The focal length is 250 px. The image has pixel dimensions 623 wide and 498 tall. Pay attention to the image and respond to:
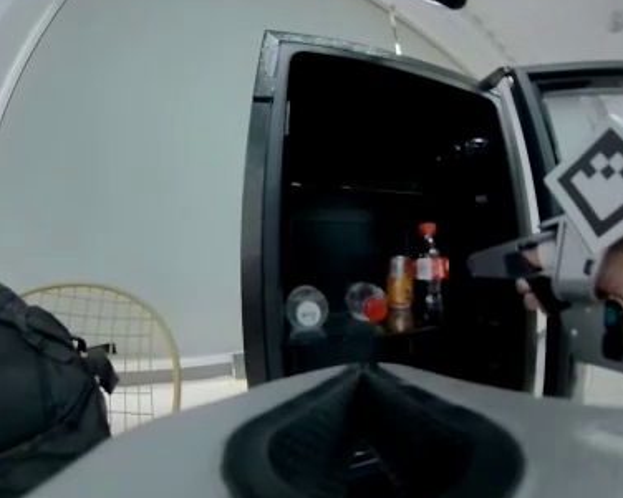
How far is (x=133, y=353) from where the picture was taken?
63.2 centimetres

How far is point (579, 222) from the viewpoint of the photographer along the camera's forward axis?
96 mm

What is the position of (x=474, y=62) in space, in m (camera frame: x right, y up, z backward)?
(1.462, 1.783, -1.665)

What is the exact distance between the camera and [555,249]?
11.9cm

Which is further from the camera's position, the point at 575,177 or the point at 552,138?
the point at 552,138

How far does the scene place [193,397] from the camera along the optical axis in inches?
24.63

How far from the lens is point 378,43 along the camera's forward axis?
123.0cm

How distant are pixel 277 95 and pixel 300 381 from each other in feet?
0.857

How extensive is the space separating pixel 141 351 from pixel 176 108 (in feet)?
2.525

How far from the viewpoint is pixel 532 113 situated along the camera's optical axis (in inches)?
8.77

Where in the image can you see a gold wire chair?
(120, 320)

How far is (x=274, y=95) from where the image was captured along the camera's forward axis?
238 mm

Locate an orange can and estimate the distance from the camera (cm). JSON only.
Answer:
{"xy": [398, 287], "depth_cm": 48.5}

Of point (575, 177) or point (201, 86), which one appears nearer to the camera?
point (575, 177)

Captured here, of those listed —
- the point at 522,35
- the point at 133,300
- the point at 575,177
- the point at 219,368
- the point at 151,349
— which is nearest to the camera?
the point at 575,177

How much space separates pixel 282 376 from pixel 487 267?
203 millimetres

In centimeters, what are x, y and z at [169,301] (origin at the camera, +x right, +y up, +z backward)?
(-41.9, -15.5, -69.6)

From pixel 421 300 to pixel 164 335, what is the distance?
1.637ft

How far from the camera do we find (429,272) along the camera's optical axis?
345 millimetres
